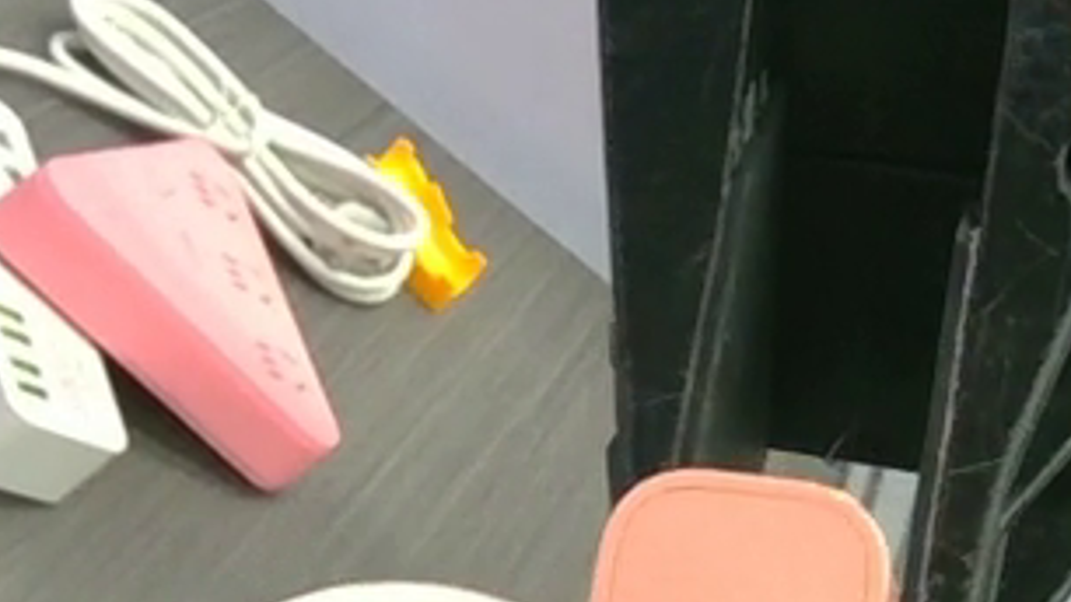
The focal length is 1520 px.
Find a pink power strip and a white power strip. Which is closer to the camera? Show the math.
Pink power strip: pixel (124, 236), depth ≈ 51.1 cm
White power strip: pixel (12, 379), depth ≈ 46.4 cm
Depths: 46.4 < 51.1
Closer: white power strip
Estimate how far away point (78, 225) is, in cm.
49.8
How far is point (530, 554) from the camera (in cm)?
62.9
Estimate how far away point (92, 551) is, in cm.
50.0
